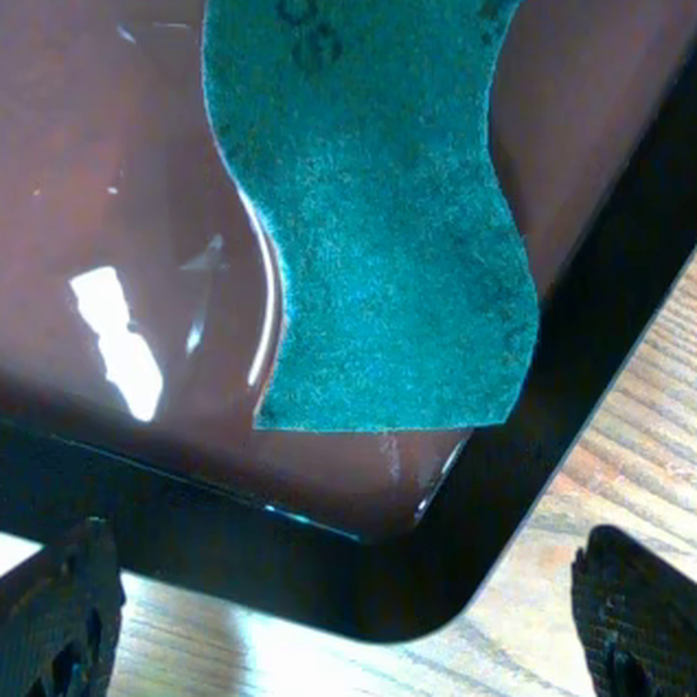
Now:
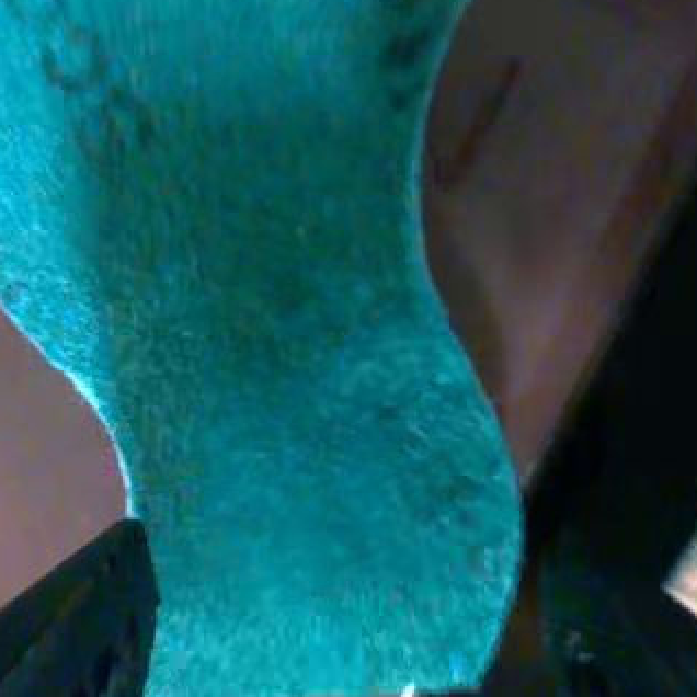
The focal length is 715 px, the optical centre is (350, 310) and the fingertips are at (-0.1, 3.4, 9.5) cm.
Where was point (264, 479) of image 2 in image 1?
[385, 277]
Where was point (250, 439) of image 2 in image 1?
[379, 250]
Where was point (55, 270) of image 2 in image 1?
[266, 137]
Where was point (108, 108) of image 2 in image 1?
[315, 35]
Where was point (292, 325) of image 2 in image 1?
[410, 178]
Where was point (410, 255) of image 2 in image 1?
[481, 139]
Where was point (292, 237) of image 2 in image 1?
[416, 122]
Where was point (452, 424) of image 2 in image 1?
[499, 251]
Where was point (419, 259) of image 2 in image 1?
[485, 142]
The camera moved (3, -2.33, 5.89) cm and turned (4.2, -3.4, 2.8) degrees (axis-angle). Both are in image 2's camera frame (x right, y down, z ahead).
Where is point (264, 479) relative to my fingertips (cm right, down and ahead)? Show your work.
Match in image 1: (385, 277)
Lens distortion: small
Without the rotation = (385, 277) rotated by (-4.2, 3.4, -2.8) degrees = (427, 327)
Shift in x = 427 - 264 = 163 px
Pixels from centre = 427 - 350 = 77 px
Depth = (focal length · move right - pixels from centre · move ahead) / shift = (715 · 3 - 77 · 5.89) / 163 = (2145 - 453.53) / 163 = 1691.47 / 163 = 10.4 cm
Right of the camera = (x - centre x) · depth / focal length = (264 - 350) · 10.4 / 715 = -1.3 cm
Down from the camera = (y - centre y) · depth / focal length = (479 - 310) · 10.4 / 715 = 2.5 cm
From the fingertips = (right, down, depth) - fingertips = (-1.3, 2.5, 10.4) - (-0.1, 3.4, 9.5) = (-1.2, -0.9, 0.9) cm
Is that point where the fingertips would close? maybe
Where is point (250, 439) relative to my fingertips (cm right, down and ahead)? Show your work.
Match in image 1: (379, 250)
Lens distortion: small
Without the rotation = (379, 250) rotated by (-4.2, 3.4, -2.8) degrees = (420, 300)
Shift in x = 420 - 250 = 170 px
Pixels from centre = 420 - 350 = 70 px
Depth = (focal length · move right - pixels from centre · move ahead) / shift = (715 · 3 - 70 · 5.89) / 170 = (2145 - 412.3) / 170 = 1732.7 / 170 = 10.2 cm
Right of the camera = (x - centre x) · depth / focal length = (250 - 350) · 10.2 / 715 = -1.4 cm
Down from the camera = (y - centre y) · depth / focal length = (439 - 310) · 10.2 / 715 = 1.8 cm
From the fingertips = (right, down, depth) - fingertips = (-1.4, 1.8, 10.2) - (-0.1, 3.4, 9.5) = (-1.3, -1.6, 0.7) cm
Is that point where the fingertips would close? maybe
